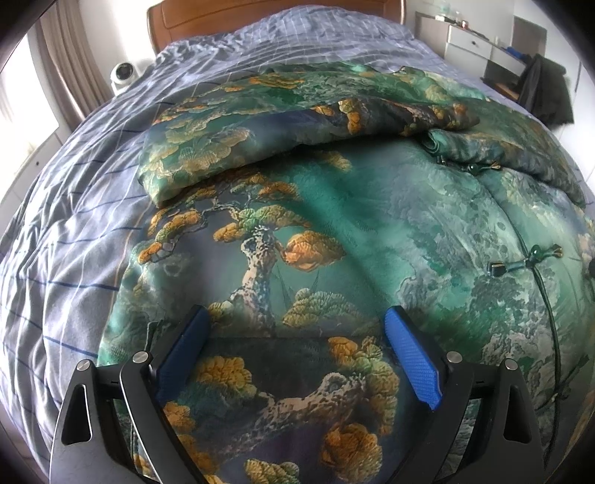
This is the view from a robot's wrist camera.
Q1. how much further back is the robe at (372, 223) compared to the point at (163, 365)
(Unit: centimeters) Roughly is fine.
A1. About 6cm further away.

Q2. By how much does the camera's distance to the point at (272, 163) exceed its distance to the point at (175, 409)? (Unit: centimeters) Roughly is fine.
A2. The gap is 8cm.

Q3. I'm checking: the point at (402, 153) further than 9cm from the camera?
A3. Yes.

